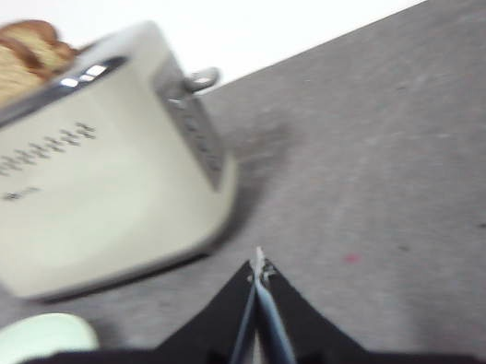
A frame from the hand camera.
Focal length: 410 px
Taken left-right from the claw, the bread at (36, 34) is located 18.3cm to the left.
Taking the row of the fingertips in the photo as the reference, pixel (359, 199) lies above it.
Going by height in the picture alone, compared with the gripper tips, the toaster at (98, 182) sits higher.
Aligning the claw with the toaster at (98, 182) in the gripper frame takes 12.2cm to the left and 3.7cm down.
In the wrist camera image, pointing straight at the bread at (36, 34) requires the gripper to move up.
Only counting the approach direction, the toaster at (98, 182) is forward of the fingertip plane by 18.4cm.
